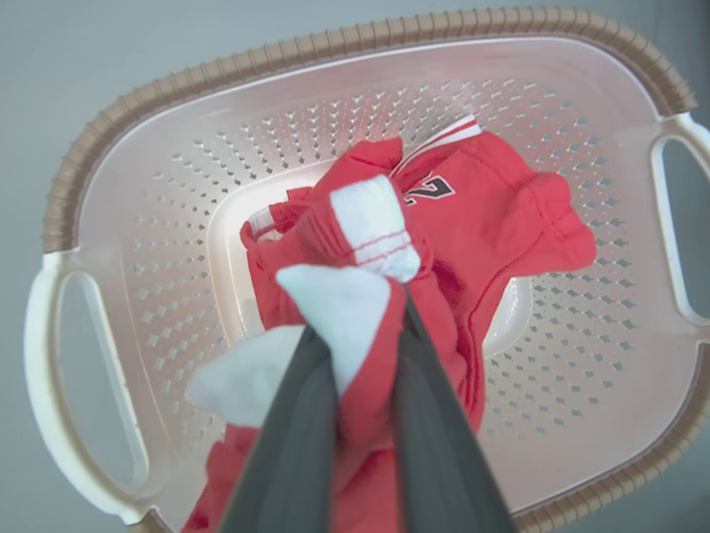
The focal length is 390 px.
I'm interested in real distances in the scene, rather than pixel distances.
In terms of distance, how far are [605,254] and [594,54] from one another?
126 millimetres

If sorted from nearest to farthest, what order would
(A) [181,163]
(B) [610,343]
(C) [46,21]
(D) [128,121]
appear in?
(D) [128,121] → (A) [181,163] → (B) [610,343] → (C) [46,21]

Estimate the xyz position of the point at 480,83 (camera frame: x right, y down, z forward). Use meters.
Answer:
(0.072, -0.105, 0.216)

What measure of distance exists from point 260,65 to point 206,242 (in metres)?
0.13

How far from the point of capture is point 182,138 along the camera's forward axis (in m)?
0.19

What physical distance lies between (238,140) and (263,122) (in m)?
0.02

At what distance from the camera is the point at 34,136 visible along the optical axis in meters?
0.33

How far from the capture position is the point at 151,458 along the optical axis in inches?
7.09

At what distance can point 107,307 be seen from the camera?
17.5 centimetres

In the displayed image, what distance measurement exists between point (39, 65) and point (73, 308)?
0.678ft

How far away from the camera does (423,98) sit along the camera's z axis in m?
0.22

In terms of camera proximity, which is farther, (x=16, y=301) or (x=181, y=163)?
(x=16, y=301)

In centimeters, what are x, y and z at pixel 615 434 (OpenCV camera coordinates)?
(14.3, 9.2, 20.7)

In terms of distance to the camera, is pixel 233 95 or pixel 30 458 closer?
pixel 233 95

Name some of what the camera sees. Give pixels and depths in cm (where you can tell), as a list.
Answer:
- basket (376, 38): 17.0 cm
- clothing (479, 210)

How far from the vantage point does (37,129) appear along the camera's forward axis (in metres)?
0.33

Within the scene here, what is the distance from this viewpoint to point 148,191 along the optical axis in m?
0.20

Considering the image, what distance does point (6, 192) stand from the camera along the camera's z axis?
330 millimetres
